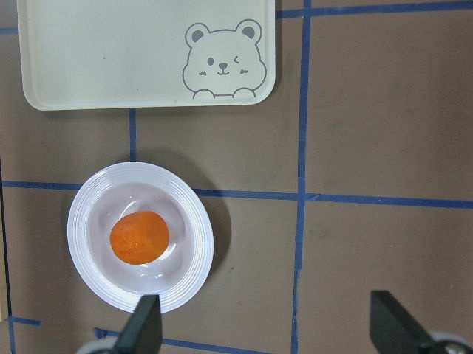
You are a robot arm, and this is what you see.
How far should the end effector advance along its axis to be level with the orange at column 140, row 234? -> 28cm
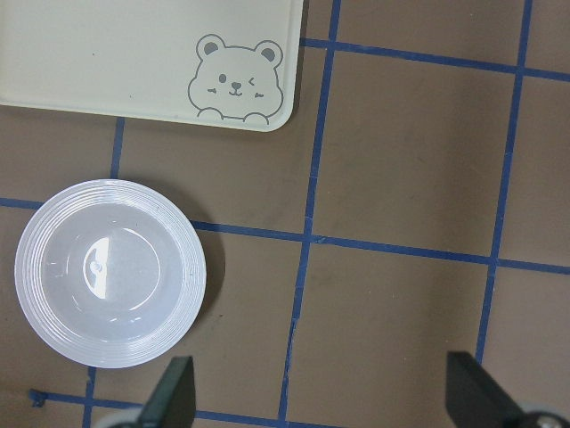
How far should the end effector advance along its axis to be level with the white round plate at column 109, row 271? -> 34cm
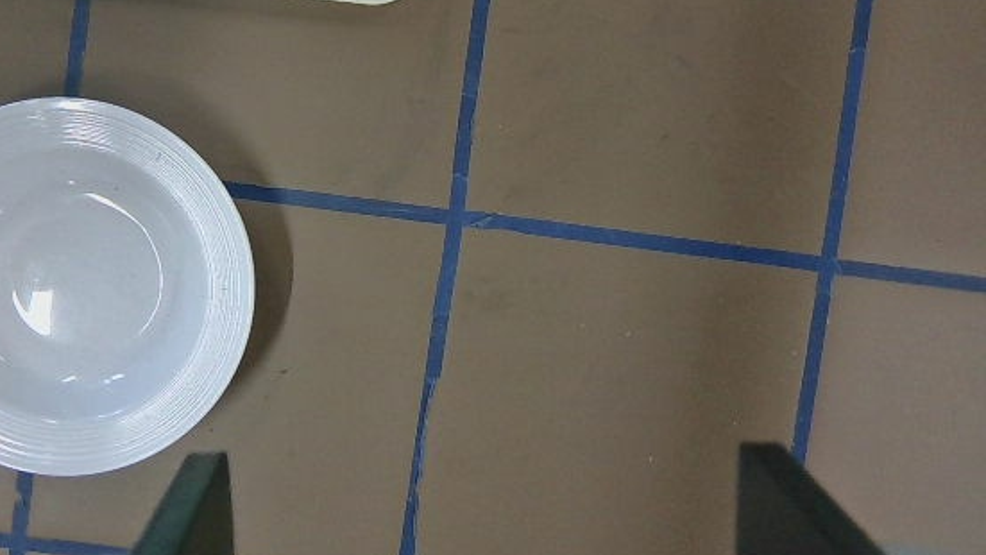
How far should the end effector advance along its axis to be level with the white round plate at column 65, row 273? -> 34cm
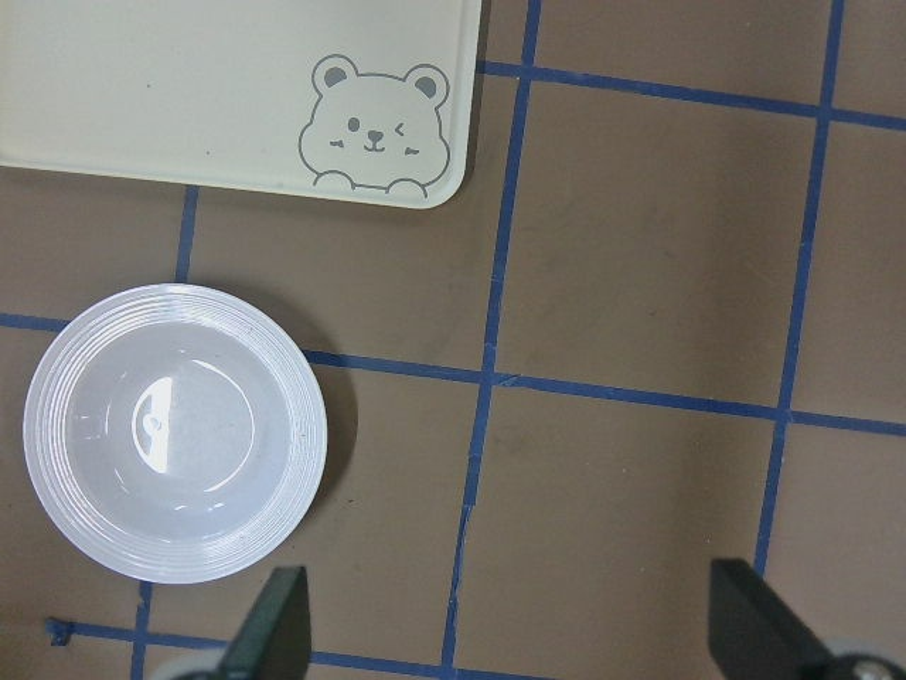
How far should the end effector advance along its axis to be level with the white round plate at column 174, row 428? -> 34cm
